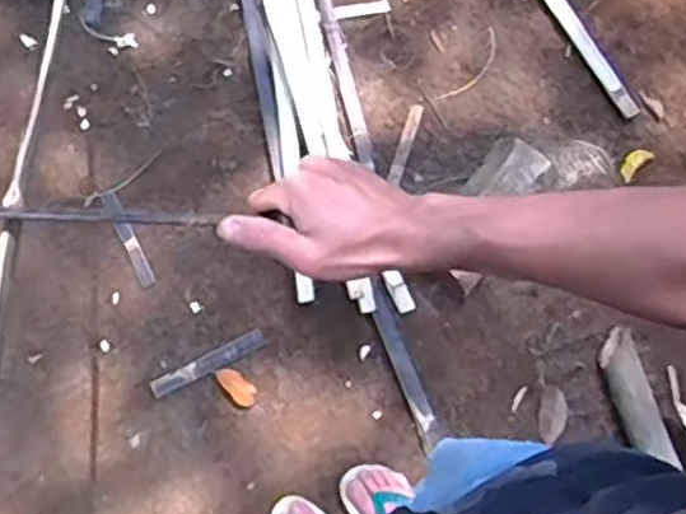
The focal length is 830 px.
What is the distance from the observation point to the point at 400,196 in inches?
22.30

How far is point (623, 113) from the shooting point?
64.24 inches

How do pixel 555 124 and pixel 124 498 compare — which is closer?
pixel 124 498

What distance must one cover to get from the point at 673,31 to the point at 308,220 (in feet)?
4.64

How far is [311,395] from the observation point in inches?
59.11

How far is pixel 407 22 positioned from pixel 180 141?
0.53 m

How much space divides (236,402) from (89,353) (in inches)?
11.18

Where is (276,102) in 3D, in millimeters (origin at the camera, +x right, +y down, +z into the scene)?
(-128, -298, 1586)

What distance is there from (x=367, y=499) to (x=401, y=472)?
0.286ft

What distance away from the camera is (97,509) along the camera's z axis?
57.07 inches

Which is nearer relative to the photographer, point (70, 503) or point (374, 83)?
point (70, 503)

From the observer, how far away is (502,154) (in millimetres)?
1542

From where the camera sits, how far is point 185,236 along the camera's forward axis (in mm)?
1557

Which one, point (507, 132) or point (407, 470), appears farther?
point (507, 132)

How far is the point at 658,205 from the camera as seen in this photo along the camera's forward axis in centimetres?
47.4

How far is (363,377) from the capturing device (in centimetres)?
150.9

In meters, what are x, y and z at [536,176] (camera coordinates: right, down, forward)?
(0.341, -0.144, 1.477)

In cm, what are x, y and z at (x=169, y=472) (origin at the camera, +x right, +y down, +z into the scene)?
(-30.3, 37.5, 146.9)

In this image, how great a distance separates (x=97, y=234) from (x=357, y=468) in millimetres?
632

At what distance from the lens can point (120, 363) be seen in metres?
1.50

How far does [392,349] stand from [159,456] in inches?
17.75
